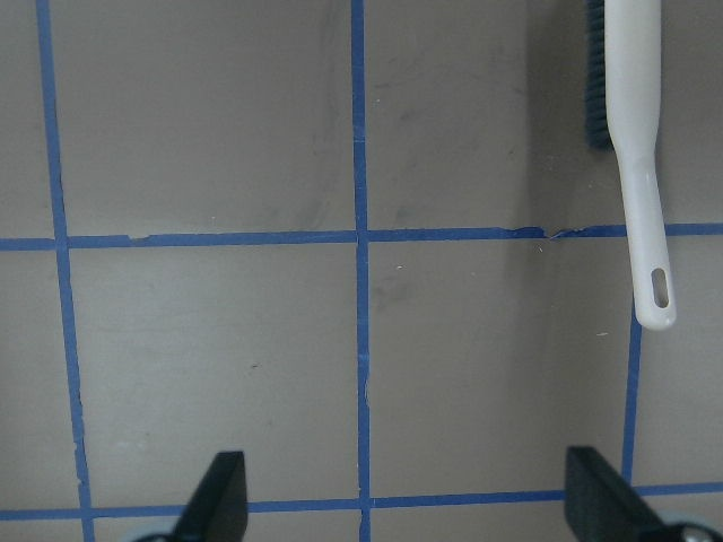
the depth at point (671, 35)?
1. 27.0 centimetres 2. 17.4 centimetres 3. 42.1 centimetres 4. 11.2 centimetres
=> 3
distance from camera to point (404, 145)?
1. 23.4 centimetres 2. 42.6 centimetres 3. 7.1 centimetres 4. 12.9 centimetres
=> 2
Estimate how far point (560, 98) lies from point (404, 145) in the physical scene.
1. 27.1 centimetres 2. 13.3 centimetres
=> 2
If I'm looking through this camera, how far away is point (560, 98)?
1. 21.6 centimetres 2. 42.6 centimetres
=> 2
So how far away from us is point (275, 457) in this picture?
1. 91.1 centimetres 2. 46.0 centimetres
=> 2
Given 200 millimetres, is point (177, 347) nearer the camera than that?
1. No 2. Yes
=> 1
